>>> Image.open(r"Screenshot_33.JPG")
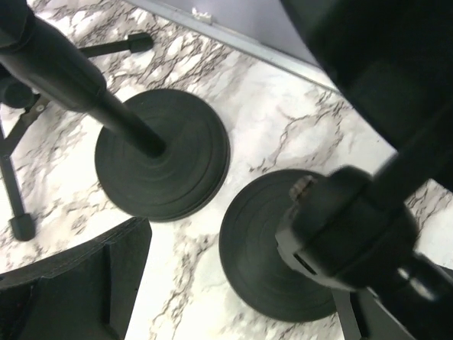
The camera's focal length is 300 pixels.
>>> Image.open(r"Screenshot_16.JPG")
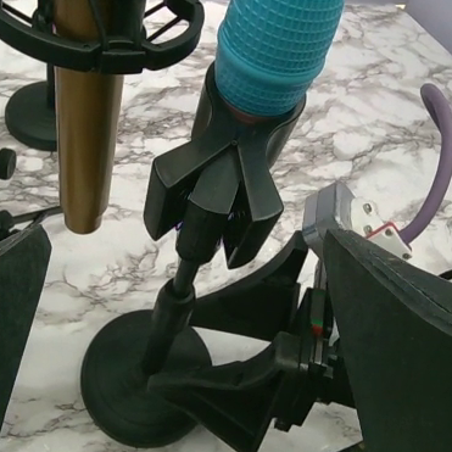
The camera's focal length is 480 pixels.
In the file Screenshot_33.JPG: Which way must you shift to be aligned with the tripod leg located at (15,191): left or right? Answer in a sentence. Horizontally, the tripod leg located at (15,191) is offset from the gripper to the left.
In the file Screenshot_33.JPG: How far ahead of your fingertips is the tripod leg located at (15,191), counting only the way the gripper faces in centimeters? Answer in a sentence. The gripper's remaining advance to be level with the tripod leg located at (15,191) is 6.6 centimeters.
